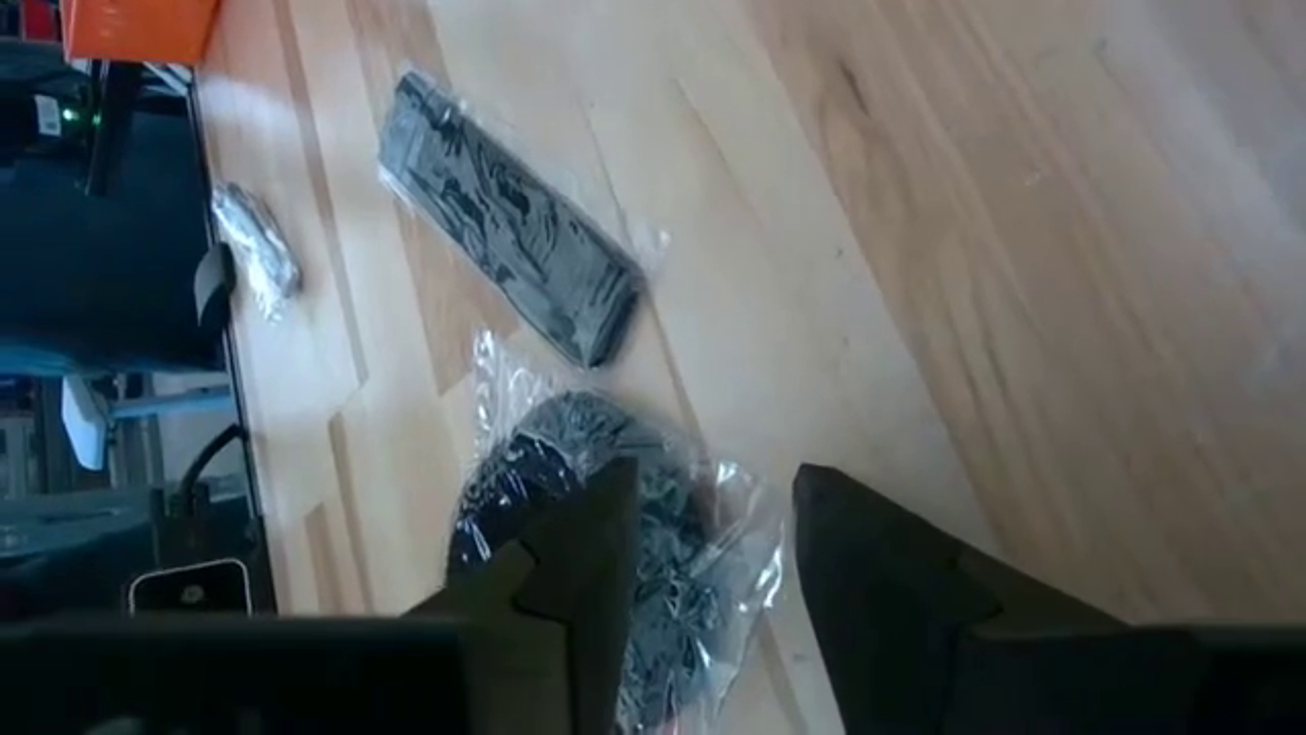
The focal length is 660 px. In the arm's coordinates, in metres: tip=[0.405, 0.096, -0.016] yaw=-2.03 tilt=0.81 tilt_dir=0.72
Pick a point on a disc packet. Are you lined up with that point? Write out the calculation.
Disc packet: at (674, 546)
Where the gripper would land if lowered straight down: (718, 482)
Gap right in the image ≈ 0.000 m
Gap up in the image ≈ -0.008 m
Image right, in the arm's axes = (cos(yaw), sin(yaw)) = (cos(-2.03), sin(-2.03)) = (-0.443, -0.896)
Image up, in the arm's axes = (-sin(yaw), cos(yaw)) = (0.896, -0.443)
Move = gap right * image right + gap up * image up = 0.000 * (-0.443, -0.896) + (-0.008) * (0.896, -0.443) = (-0.007, 0.004) m
Target = tip + move = (0.405, 0.096) + (-0.007, 0.004) = (0.398, 0.100) m
Length of the move = sqrt((-0.007)^2 + 0.004^2) = 0.008 m
Lined up (within 0.02 m)? 0.008 < 0.02, so yes
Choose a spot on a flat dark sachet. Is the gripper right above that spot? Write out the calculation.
Flat dark sachet: at (509, 219)
Where the gripper would land if lowered straight down: (718, 482)
Gap right in the image ≈ -0.044 m
Gap up in the image ≈ 0.046 m
Image right, in the arm's axes = (cos(yaw), sin(yaw)) = (cos(-2.03), sin(-2.03)) = (-0.443, -0.896)
Image up, in the arm's axes = (-sin(yaw), cos(yaw)) = (0.896, -0.443)
Move = gap right * image right + gap up * image up = -0.044 * (-0.443, -0.896) + 0.046 * (0.896, -0.443) = (0.061, 0.019) m
Target = tip + move = (0.405, 0.096) + (0.061, 0.019) = (0.466, 0.115) m
Length of the move = sqrt(0.061^2 + 0.019^2) = 0.064 m
Lined up (within 0.02 m)? 0.064 >= 0.02, so no
